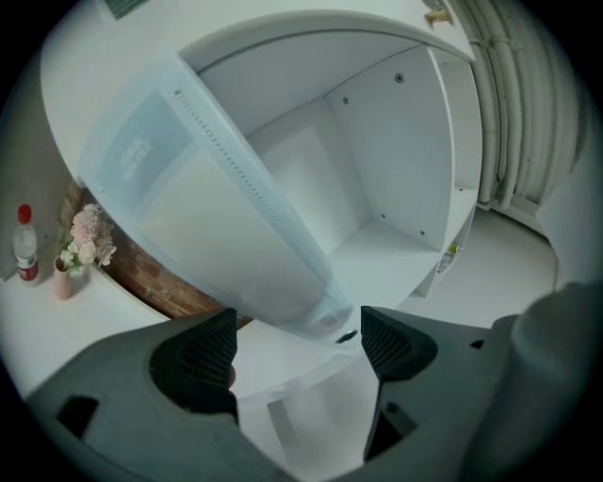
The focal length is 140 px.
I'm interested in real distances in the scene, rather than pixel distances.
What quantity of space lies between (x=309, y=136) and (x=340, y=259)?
0.325 m

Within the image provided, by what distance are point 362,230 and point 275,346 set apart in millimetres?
430

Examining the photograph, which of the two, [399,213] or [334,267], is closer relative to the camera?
[399,213]

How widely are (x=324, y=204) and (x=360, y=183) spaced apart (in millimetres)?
124

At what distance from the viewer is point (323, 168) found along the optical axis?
31.4 cm

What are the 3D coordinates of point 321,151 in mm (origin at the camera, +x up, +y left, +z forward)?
(204, -46, 292)

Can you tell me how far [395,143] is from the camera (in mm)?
199

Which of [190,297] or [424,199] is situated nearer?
[424,199]

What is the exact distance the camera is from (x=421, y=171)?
191mm

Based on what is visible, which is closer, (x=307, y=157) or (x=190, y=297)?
(x=307, y=157)

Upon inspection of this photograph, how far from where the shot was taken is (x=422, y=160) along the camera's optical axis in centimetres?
17.6

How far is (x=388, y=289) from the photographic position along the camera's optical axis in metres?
0.278

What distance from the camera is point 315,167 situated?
0.305 meters

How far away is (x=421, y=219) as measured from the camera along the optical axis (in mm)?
260

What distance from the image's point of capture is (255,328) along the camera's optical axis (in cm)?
40.9

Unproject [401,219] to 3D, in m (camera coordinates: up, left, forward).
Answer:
(0.052, -0.257, 0.320)

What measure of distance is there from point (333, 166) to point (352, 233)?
218 millimetres

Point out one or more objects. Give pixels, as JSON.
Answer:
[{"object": "box", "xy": [218, 217]}]
